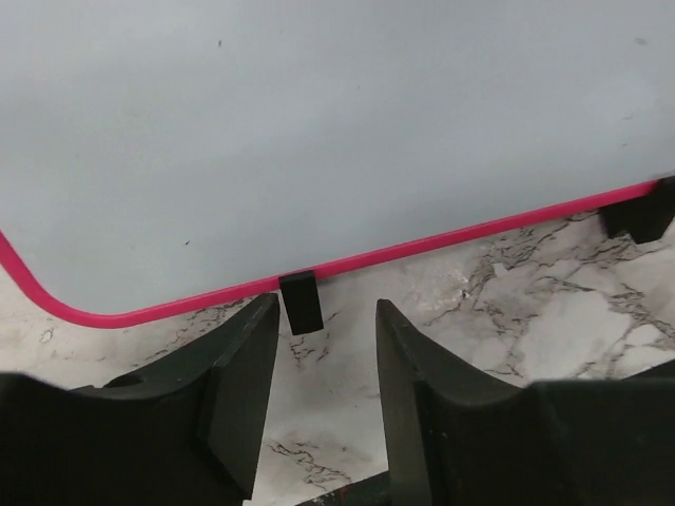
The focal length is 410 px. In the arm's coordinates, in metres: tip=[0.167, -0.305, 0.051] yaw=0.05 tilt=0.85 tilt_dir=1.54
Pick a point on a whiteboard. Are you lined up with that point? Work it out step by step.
Whiteboard: pixel (317, 157)
Going straight down, the gripper lands at: (321, 304)
Gap right in the picture ≈ 0.000 m
Gap up in the picture ≈ 0.062 m
Picture right, in the arm's axes = (cos(yaw), sin(yaw)) = (cos(0.05), sin(0.05)) = (0.999, 0.050)
Picture up, in the arm's axes = (-sin(yaw), cos(yaw)) = (-0.050, 0.999)
Move = gap right · picture right + gap up · picture up = 0.000 · (0.999, 0.050) + 0.062 · (-0.050, 0.999) = (-0.003, 0.062) m
New position = tip + move = (0.167, -0.305) + (-0.003, 0.062) = (0.164, -0.243) m
Distance to move = √((-0.003)² + 0.062²) = 0.062 m
Lined up (within 0.02 m)? 0.062 ≥ 0.02, so no
